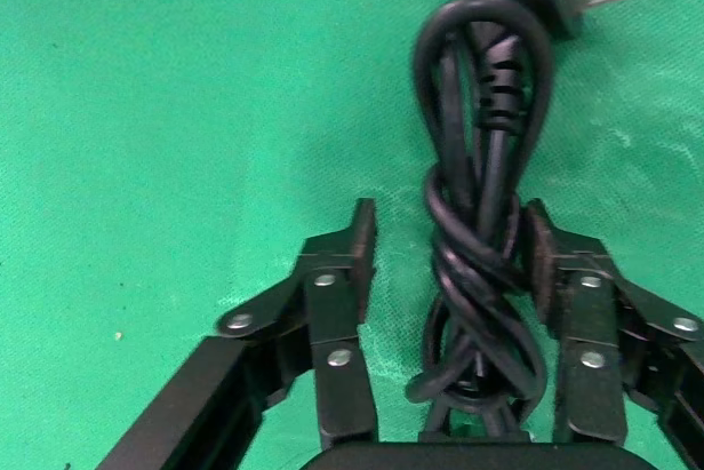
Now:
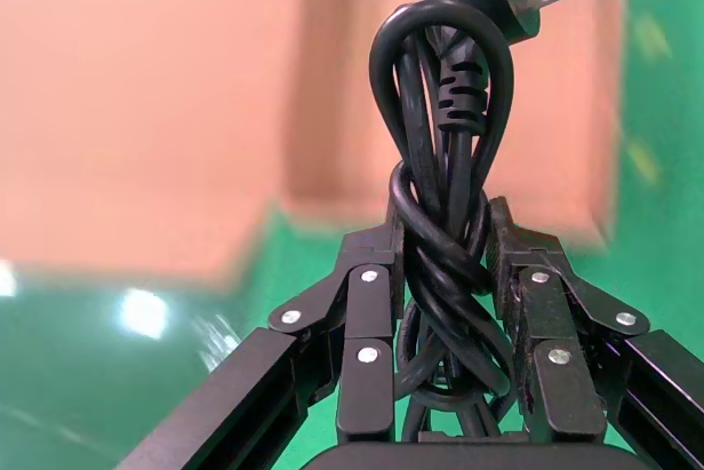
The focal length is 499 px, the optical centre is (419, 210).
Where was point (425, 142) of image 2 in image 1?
moved
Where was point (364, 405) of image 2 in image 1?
on the gripper
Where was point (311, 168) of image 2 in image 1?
out of view
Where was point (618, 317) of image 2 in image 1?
on the gripper
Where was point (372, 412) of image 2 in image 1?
on the gripper
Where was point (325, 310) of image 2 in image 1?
on the gripper
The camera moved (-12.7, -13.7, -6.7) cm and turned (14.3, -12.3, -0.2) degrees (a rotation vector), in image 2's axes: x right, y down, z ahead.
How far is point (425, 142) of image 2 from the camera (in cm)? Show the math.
Same point in image 1: it moved, so can't triangulate
Depth by eye ≈ 13.7 cm
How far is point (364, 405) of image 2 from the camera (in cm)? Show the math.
Same point in image 1: it moves with the camera, so can't triangulate
Depth by eye ≈ 8.2 cm
